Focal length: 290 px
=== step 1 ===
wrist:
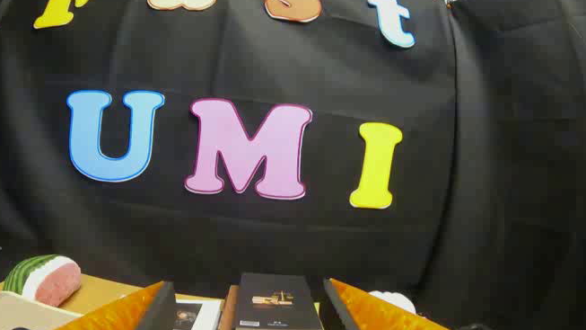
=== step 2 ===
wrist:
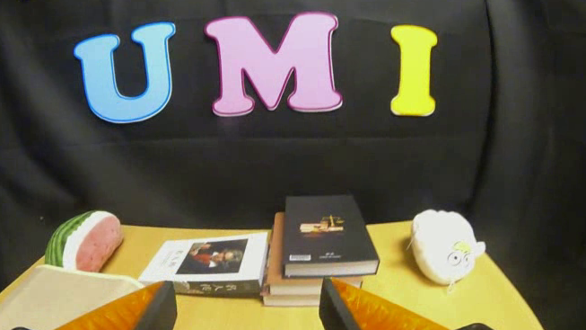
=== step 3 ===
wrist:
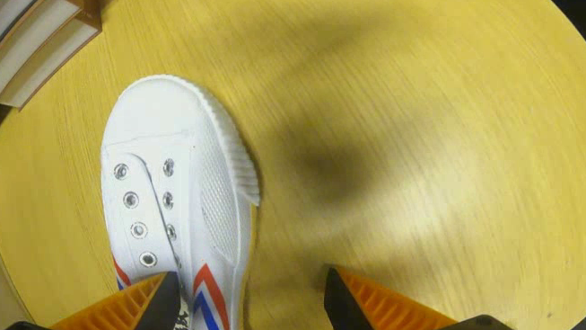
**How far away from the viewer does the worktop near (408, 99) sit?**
approximately 15.1 cm

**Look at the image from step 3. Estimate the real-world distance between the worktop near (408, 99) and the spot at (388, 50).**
approximately 3.5 cm

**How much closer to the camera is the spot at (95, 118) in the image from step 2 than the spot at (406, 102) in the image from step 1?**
19.5 cm

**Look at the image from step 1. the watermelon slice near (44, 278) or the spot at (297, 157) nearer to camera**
the watermelon slice near (44, 278)

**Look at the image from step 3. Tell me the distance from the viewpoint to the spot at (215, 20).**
approximately 18.3 cm

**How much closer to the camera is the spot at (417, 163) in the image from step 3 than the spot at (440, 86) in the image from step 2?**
64.9 cm

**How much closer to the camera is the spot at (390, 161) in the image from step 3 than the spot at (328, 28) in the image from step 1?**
72.3 cm

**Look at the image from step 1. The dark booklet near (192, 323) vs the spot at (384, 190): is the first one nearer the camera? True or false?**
true

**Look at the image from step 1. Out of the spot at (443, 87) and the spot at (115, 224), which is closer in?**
the spot at (115, 224)

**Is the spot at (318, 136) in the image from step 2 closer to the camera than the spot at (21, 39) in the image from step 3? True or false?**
false

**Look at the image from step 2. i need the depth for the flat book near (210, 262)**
approximately 55.4 cm

